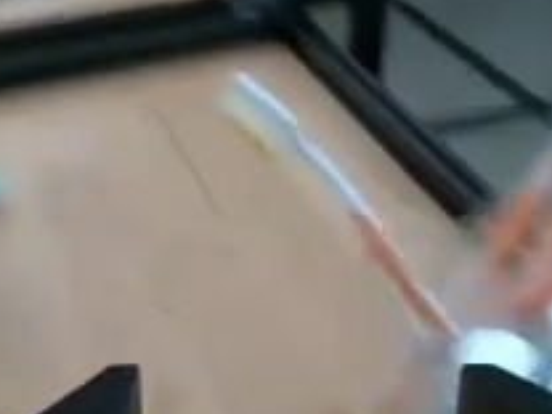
Q1. How far does the camera sit from the point at [394, 380]? Answer in a sentence.
A1. The point at [394, 380] has a depth from the camera of 14.8 in.

Q2. Distance of the point at [412, 94] from the lens? Answer in a sentence.
A2. In this image, the depth of the point at [412, 94] is roughly 90.6 in.

Q3. Straight-line distance, the point at [394, 380] to the point at [91, 293]? Answer in a sentence.
A3. Measured point to point, the point at [394, 380] and the point at [91, 293] are 6.2 in apart.

